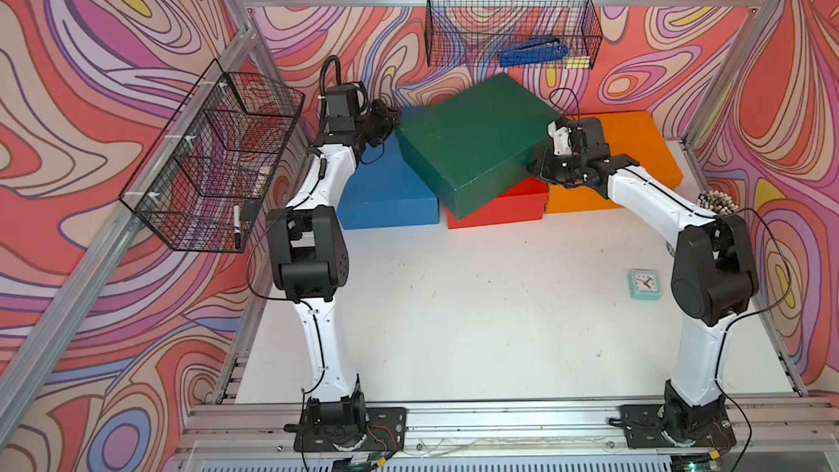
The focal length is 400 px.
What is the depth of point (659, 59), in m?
1.055
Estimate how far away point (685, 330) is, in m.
0.607
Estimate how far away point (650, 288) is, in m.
0.907
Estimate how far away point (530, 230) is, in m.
1.039
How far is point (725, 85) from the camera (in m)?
1.076
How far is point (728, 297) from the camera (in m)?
0.530
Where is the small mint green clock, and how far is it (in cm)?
(645, 287), 91.1 cm
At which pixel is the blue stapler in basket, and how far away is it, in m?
(535, 51), 0.831 m
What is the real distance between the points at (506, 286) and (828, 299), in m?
0.629
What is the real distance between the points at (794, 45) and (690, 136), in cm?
41.3
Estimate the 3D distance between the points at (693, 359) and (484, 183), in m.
0.470
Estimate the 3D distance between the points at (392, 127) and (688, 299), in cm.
66.2
